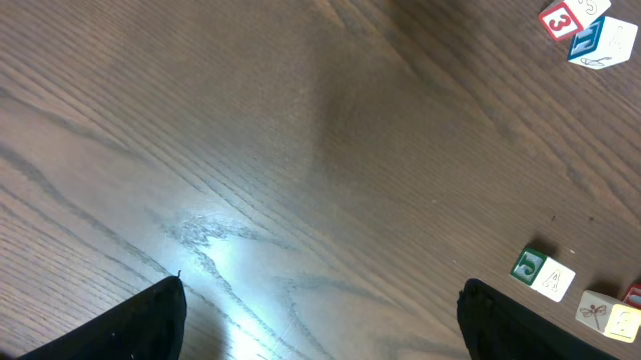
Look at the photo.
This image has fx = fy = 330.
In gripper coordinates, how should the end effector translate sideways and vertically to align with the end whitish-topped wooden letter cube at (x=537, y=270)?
You'd move 0.181 meters right and 0.116 meters down.

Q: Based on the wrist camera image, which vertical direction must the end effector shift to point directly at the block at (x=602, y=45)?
It's up.

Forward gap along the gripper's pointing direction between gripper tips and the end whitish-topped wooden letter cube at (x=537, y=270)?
0.140 meters in the pointing direction.

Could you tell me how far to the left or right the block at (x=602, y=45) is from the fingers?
It's 0.225 meters right.

